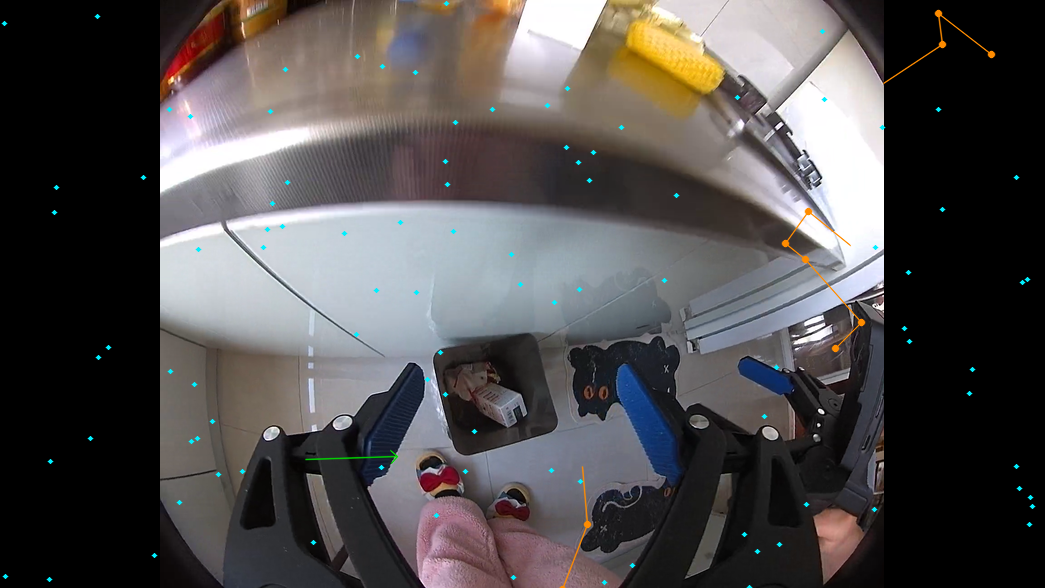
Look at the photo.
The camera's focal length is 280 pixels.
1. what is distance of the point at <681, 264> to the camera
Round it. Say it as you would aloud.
Twenty-seven centimetres
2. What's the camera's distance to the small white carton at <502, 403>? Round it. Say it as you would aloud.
Fifty-five centimetres
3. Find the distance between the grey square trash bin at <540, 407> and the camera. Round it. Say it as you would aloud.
Fifty-two centimetres
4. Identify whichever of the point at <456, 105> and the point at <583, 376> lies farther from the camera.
The point at <583, 376>
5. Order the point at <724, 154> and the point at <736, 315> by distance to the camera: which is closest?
The point at <724, 154>
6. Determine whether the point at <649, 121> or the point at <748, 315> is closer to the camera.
The point at <649, 121>
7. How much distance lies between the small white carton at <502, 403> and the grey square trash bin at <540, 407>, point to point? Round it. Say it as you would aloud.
Nine centimetres
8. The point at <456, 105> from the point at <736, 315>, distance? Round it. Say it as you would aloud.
One hundred fourteen centimetres
